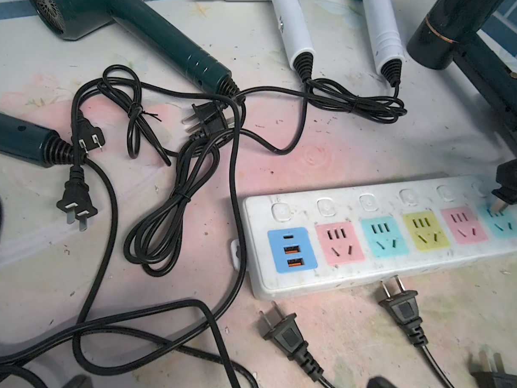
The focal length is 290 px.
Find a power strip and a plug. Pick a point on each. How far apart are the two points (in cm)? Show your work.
Power strip: at (401, 268), depth ≈ 22.6 cm
Plug: at (497, 206), depth ≈ 26.0 cm
Offset in the image plane ≈ 11.8 cm
Depth offset = 26.0 - 22.6 = 3.4 cm
Straight-line distance = sqrt(offset in the image plane^2 + depth offset^2) = sqrt(11.8^2 + 3.4^2) = 12.3 cm
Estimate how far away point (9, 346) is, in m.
0.20
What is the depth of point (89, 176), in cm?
25.8
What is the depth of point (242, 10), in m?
0.39
